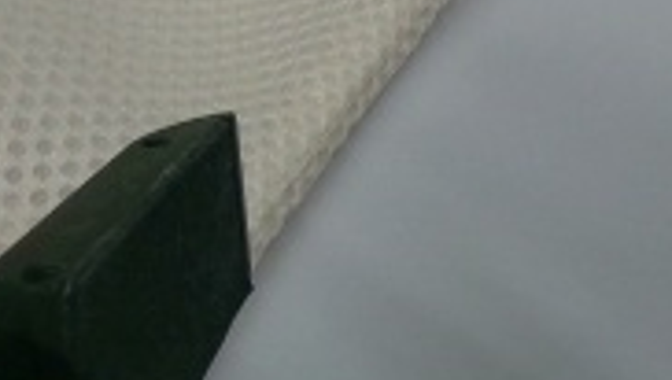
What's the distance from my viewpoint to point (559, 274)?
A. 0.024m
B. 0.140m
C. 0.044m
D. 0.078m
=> B
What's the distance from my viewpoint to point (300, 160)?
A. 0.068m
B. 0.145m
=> B
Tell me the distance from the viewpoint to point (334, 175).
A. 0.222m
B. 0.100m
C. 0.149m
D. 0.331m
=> C
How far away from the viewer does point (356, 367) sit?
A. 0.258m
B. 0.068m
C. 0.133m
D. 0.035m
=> C
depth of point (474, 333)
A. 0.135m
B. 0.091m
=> A
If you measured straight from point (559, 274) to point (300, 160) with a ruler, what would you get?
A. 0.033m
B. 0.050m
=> B
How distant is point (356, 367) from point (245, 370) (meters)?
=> 0.017m
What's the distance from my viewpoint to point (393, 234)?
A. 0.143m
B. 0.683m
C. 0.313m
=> A
